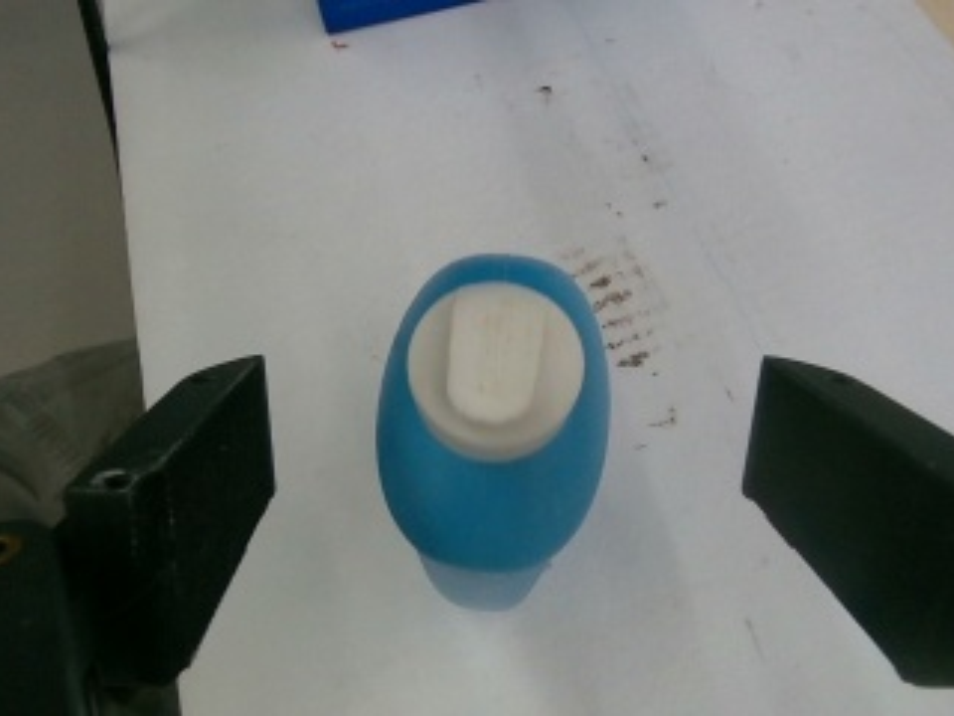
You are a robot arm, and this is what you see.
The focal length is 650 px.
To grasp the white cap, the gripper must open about 33 mm.
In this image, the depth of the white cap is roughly 121 mm.
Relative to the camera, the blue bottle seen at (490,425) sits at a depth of 118 mm.
